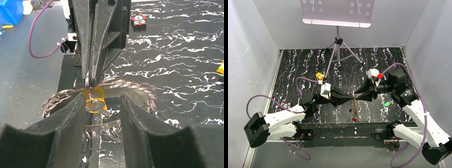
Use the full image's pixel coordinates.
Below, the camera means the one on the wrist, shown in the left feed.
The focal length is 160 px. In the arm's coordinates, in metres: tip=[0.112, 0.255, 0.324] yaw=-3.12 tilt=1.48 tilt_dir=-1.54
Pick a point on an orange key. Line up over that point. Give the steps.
Orange key: at (94, 99)
Spot straight below the gripper: (118, 154)
Offset right in the picture: about -0.008 m
Offset up in the picture: about 0.001 m
Picture right, in the arm's axes = (cos(yaw), sin(yaw)) = (cos(-3.12), sin(-3.12)) = (-1.000, -0.022)
Picture up, in the arm's axes = (-sin(yaw), cos(yaw)) = (0.022, -1.000)
Move = offset right * picture right + offset up * picture up = -0.008 * (-1.000, -0.022) + 0.001 * (0.022, -1.000) = (0.008, -0.001) m
Goal = tip + move = (0.112, 0.255) + (0.008, -0.001) = (0.120, 0.254) m
Distance to move = sqrt(0.008^2 + (-0.001)^2) = 0.008 m
Lined up before moving (within 0.02 m)? 0.008 < 0.02, so yes
